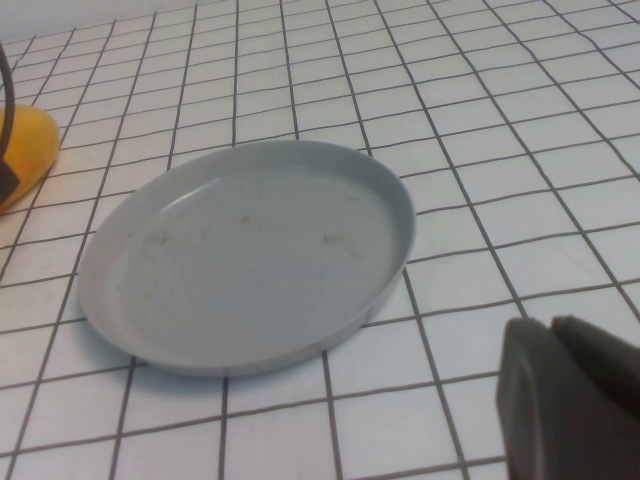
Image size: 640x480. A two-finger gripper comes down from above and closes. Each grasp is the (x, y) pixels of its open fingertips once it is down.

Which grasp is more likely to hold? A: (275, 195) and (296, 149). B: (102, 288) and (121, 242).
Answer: A

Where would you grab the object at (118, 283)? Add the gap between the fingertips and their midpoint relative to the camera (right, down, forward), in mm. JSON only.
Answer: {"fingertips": [[319, 236], [426, 191]], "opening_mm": 75, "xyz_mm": [35, -25, 377]}

